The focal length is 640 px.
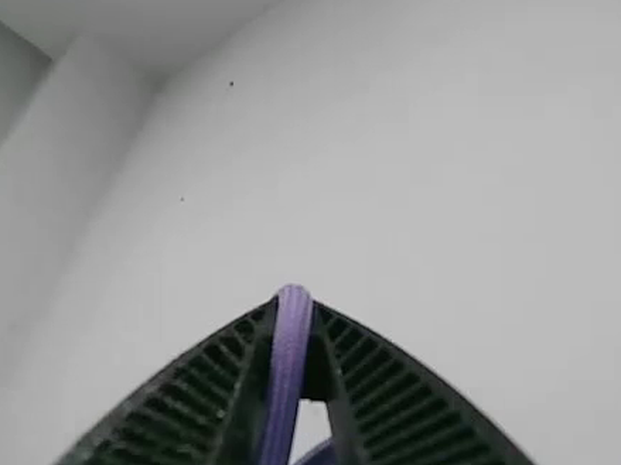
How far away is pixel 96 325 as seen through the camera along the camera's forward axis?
1.302 m

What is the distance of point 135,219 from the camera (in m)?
1.467

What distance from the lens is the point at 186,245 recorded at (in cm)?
121.4

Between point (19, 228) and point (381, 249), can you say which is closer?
point (381, 249)

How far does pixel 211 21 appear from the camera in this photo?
1748 millimetres

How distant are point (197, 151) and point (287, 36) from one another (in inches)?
13.00

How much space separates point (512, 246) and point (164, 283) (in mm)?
727

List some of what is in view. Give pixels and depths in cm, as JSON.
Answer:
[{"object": "white wall", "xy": [531, 123], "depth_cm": 70.9}]

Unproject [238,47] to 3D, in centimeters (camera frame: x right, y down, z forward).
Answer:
(-18.5, -47.4, 162.3)

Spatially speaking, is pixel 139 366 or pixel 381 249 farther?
pixel 139 366

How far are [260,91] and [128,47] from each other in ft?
2.518

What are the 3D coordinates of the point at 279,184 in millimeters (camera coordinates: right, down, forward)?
(-53, -82, 1087)

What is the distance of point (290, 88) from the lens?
125.6 centimetres

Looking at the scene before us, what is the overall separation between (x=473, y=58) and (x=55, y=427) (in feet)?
3.145

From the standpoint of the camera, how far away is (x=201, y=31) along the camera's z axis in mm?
1794

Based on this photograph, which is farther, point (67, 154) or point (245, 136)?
point (67, 154)

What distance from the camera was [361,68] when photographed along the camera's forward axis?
3.579 feet

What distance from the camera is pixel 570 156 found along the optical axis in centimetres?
64.3
